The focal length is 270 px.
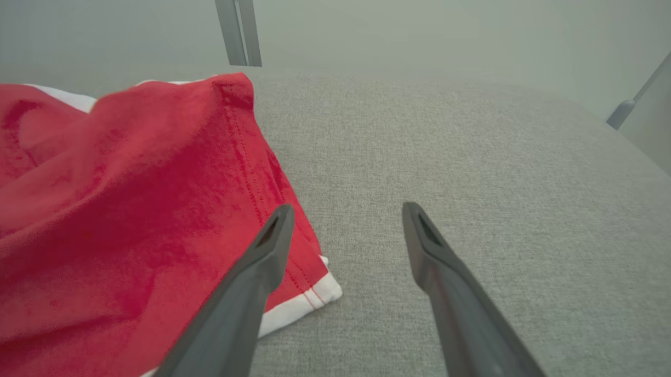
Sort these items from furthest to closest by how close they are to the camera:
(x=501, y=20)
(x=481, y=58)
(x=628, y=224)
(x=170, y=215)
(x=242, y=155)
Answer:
(x=481, y=58)
(x=501, y=20)
(x=628, y=224)
(x=242, y=155)
(x=170, y=215)

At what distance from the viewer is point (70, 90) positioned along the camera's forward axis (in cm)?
27.2

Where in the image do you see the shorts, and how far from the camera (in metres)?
[114, 212], 0.114 metres

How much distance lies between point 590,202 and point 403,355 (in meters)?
0.19

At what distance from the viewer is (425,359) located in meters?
0.12

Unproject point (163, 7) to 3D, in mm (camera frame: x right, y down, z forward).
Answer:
(-361, -381, 557)

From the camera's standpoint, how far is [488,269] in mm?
154

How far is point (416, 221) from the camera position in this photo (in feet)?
0.32

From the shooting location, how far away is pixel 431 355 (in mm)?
124

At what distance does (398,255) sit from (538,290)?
7.9 cm

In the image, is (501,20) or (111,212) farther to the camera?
(501,20)

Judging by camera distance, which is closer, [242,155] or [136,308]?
[136,308]

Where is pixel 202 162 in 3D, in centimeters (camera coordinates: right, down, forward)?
(-7.0, -1.4, 14.3)

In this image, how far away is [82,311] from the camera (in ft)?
0.37

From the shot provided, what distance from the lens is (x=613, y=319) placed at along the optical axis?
0.14 metres

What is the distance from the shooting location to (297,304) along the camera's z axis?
128mm

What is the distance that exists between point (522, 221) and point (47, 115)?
32.6cm

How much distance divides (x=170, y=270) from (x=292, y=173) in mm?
95
